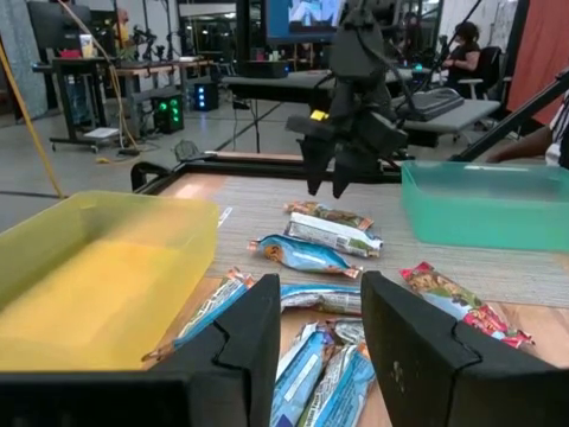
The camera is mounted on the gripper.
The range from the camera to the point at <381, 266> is 0.457 meters.
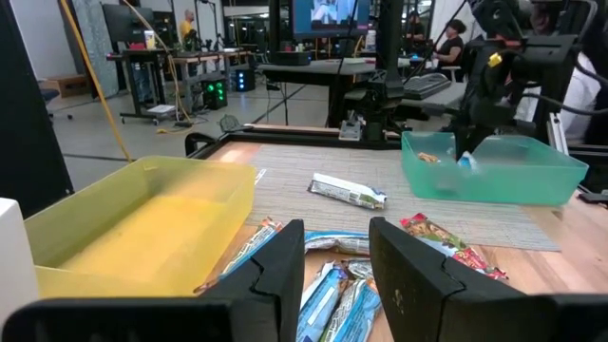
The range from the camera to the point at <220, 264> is 0.356 meters.
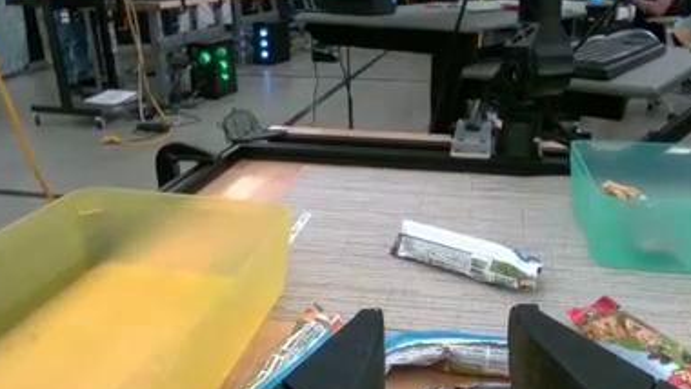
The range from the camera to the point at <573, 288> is 0.462 meters.
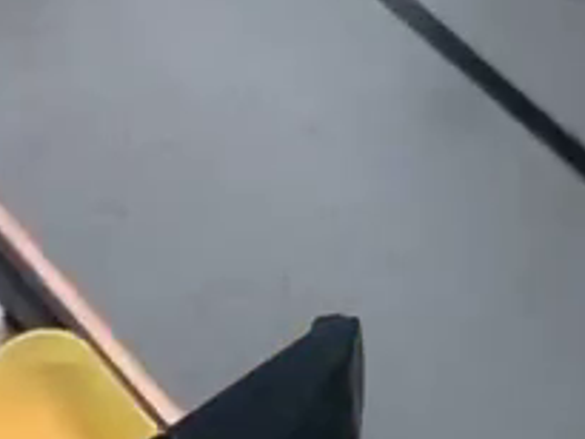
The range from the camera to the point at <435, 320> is 1.489 meters.
